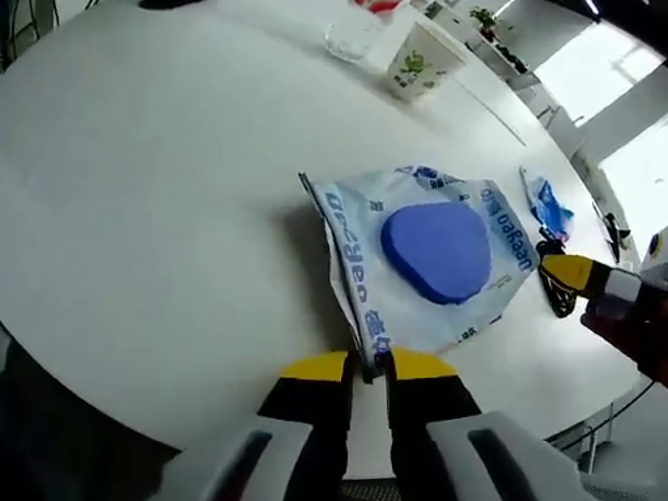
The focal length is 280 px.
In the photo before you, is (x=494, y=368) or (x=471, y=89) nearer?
(x=494, y=368)

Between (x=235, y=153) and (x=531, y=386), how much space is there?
301mm

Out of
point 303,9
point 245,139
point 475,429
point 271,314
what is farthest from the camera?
point 303,9

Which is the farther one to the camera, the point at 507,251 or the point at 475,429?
the point at 507,251

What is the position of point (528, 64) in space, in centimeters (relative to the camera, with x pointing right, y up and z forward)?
(313.6, 306.5, 292.4)

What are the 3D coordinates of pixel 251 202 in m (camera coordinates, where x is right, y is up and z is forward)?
(-0.044, 0.025, 0.141)

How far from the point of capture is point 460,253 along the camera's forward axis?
17.8 cm

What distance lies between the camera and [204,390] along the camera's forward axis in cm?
9.7

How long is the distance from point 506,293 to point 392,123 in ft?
0.589

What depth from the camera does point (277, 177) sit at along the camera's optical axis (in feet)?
0.503

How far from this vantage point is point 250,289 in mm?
124

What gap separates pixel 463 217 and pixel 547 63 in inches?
194.15

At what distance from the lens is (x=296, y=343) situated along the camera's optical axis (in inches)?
4.87

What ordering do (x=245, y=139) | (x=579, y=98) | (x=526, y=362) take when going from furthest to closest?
(x=579, y=98)
(x=526, y=362)
(x=245, y=139)

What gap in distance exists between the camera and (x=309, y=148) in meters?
0.173

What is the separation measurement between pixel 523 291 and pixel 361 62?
12.15 inches

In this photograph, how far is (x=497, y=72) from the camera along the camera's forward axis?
245.6cm

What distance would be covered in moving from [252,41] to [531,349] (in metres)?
0.395

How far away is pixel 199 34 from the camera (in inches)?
6.62

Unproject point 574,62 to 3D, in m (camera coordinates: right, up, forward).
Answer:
(3.396, 2.708, 2.092)

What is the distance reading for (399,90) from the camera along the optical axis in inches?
9.88

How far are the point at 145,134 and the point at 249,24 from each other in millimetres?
182

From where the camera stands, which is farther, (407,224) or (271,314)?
(407,224)
